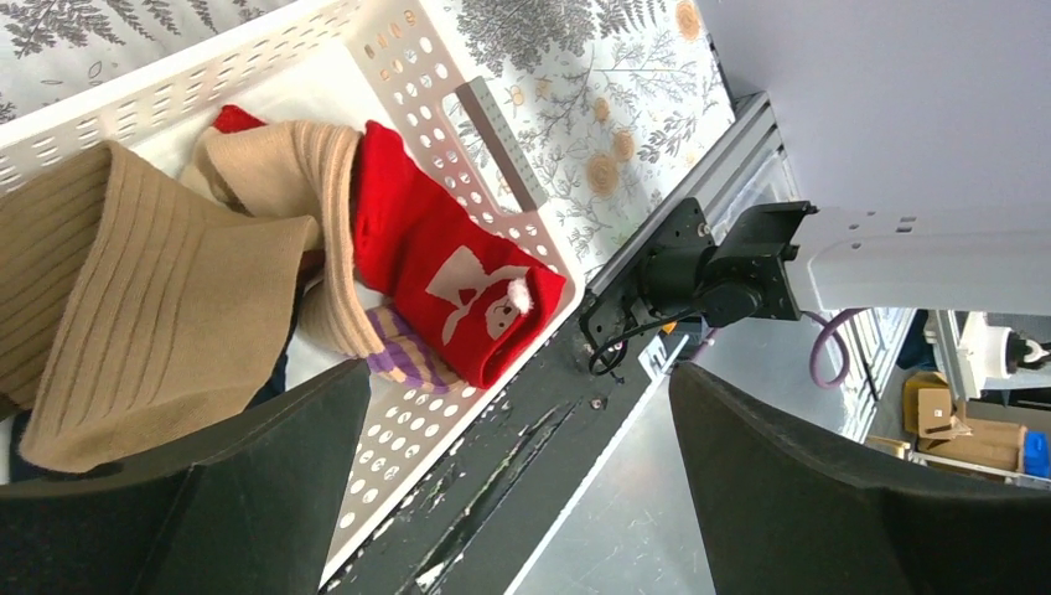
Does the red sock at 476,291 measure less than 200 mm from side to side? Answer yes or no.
Yes.
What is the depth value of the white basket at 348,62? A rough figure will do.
About 322 mm.
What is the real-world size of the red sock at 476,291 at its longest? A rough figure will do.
About 114 mm.
